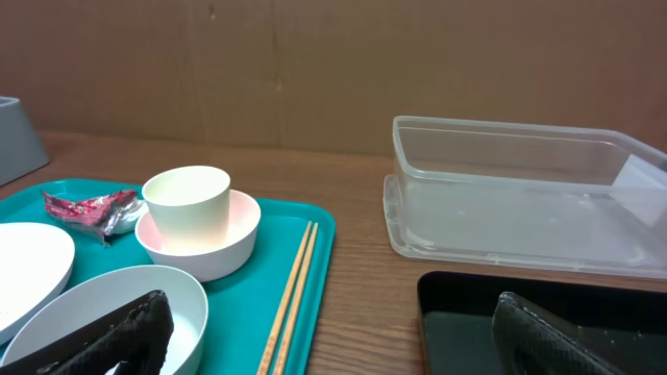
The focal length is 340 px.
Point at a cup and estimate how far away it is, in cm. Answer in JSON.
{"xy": [186, 193], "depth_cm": 32.9}
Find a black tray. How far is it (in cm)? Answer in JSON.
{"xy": [619, 316], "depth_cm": 29.5}
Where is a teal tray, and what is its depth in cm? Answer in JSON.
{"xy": [246, 293], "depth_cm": 32.1}
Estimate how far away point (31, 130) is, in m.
0.53
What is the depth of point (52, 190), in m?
0.46
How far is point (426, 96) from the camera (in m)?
0.57
